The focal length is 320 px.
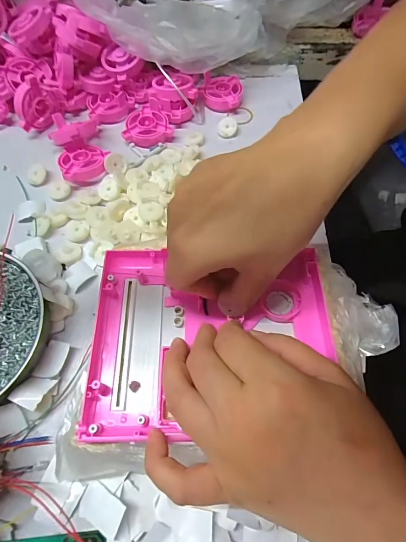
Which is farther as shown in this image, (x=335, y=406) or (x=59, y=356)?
(x=59, y=356)

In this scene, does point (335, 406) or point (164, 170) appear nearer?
point (335, 406)

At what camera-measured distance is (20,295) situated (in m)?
0.269

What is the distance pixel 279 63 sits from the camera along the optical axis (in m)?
0.427

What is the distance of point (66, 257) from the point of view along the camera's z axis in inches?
11.50

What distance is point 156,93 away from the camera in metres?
0.363

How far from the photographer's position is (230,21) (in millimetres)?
375

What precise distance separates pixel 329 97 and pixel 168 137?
0.225 meters

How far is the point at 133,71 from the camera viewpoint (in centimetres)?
37.3

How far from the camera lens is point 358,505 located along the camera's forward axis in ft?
0.462

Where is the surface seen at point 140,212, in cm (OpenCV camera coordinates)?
(-5.7, -5.4, 29.5)

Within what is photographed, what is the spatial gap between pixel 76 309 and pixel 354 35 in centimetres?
49.5

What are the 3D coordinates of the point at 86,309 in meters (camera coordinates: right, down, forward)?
(-0.099, 0.033, 0.274)

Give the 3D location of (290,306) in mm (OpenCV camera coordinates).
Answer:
(67, 27, 244)

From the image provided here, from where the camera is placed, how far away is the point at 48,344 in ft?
0.840

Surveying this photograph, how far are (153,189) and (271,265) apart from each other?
0.587 feet

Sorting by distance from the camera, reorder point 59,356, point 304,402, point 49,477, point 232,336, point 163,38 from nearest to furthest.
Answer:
point 304,402 < point 232,336 < point 49,477 < point 59,356 < point 163,38

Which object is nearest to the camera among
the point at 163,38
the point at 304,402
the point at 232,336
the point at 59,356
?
the point at 304,402

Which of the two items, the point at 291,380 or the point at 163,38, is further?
the point at 163,38

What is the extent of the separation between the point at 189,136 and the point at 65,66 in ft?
0.509

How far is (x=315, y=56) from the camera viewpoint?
43.8 cm

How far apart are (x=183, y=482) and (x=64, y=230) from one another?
239 millimetres

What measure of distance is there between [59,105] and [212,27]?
19.8 centimetres
